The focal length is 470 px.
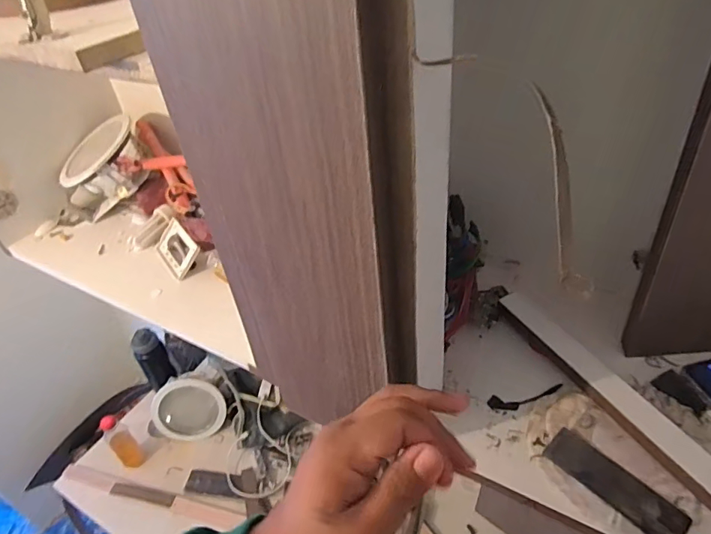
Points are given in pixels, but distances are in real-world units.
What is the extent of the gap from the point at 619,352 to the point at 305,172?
0.500 m

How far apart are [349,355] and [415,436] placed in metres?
0.190

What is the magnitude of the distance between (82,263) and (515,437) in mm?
832

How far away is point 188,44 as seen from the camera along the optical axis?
0.336 metres

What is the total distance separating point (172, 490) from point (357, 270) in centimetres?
106.3

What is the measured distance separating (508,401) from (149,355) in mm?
1002

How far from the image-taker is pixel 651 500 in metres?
0.462

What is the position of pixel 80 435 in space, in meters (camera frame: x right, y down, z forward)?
(-1.112, 0.681, 1.909)

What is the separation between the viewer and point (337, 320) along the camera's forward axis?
435mm

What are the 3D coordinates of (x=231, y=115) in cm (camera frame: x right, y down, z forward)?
(-9.2, -11.2, 35.1)

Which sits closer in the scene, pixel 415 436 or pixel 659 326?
pixel 415 436

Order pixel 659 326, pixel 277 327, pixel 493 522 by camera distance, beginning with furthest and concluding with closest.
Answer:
pixel 493 522, pixel 659 326, pixel 277 327

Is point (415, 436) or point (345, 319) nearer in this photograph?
point (415, 436)

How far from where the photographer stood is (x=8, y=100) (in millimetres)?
821

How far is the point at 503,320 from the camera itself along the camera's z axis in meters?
0.660

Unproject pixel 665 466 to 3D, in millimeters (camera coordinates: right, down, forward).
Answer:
(313, 202, 476)

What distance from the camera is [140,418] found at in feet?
4.317

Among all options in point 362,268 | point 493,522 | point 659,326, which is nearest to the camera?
point 362,268

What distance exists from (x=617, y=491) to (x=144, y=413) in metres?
1.231

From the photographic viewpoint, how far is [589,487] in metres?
0.481

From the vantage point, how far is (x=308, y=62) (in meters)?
0.288

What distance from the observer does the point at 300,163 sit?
0.340 metres

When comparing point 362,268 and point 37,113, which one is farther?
point 37,113
